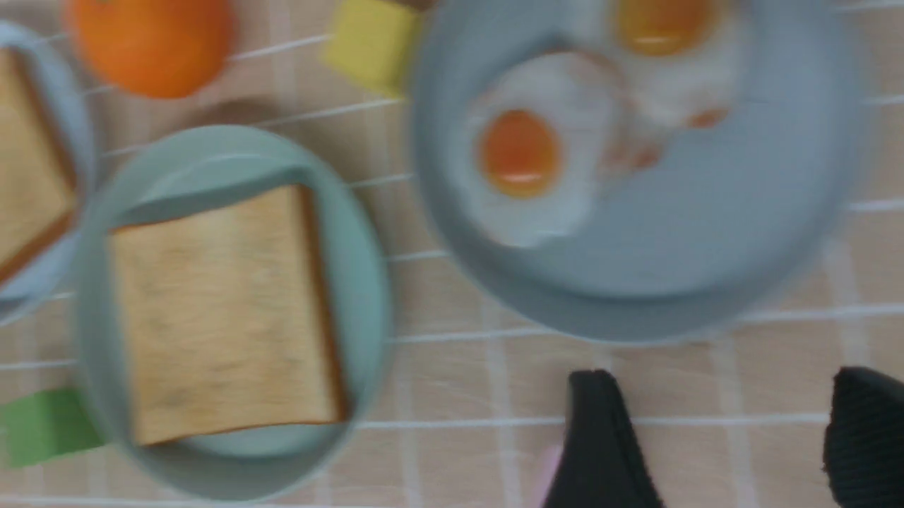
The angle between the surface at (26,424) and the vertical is 87°.
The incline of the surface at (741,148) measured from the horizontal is 2°.
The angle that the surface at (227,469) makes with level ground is 44°.
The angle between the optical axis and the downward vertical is 20°.
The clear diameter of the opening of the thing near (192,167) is 6.9 inches.
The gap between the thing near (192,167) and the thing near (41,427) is 0.4 inches.
